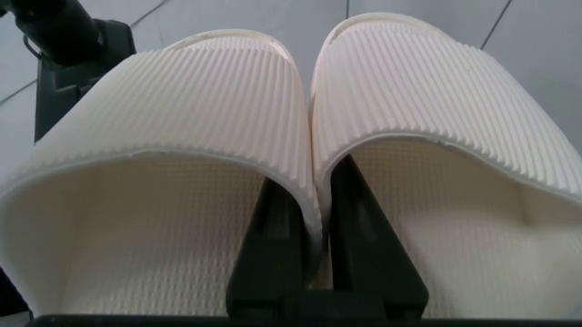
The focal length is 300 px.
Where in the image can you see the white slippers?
[410, 118]

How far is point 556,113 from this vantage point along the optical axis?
30.9 centimetres
